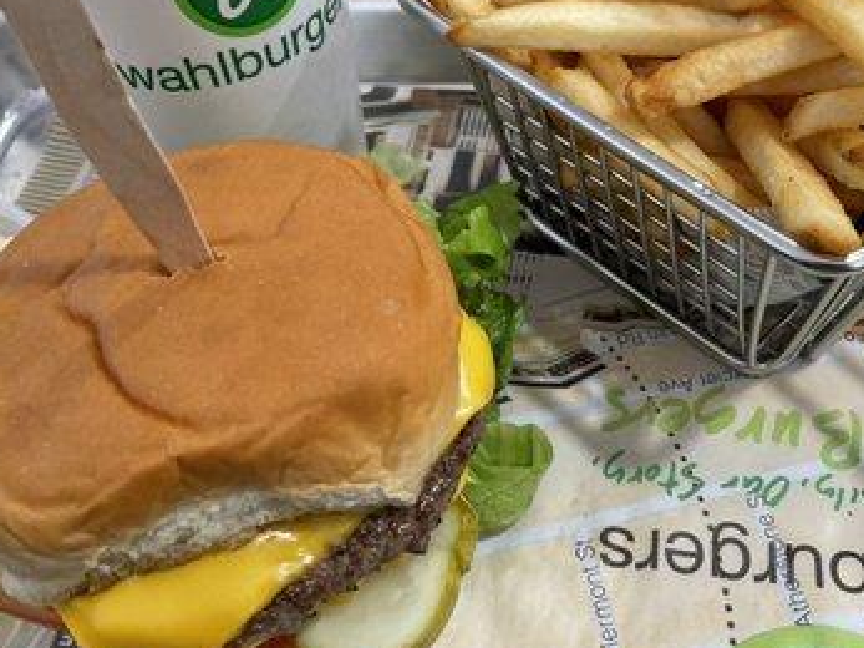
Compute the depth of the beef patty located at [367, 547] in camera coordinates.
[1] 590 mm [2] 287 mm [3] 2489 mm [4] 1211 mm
[2] 287 mm
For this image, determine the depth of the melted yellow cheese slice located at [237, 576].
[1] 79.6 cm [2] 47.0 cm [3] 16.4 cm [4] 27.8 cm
[4] 27.8 cm
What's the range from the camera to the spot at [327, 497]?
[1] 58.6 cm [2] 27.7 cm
[2] 27.7 cm
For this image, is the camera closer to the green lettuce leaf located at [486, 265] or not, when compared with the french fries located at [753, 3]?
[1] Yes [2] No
[2] No
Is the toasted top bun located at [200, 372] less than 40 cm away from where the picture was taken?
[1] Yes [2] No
[1] Yes
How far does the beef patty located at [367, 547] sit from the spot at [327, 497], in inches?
0.6 in
